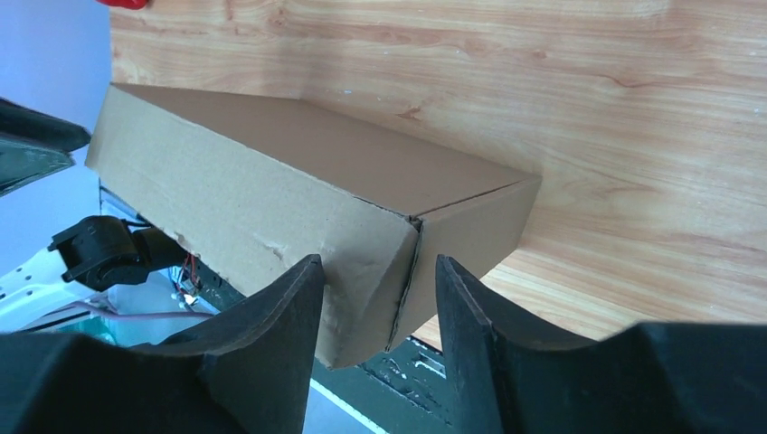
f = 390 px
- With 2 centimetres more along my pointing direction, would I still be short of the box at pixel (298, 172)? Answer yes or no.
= Yes.
